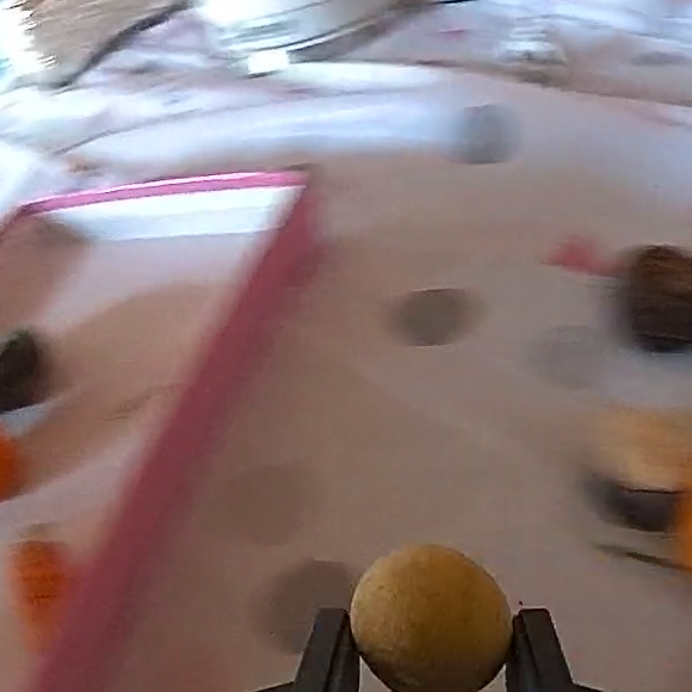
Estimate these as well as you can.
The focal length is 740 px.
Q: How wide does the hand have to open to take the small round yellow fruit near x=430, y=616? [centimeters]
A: 2.5
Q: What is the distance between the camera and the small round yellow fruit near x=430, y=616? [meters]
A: 0.105
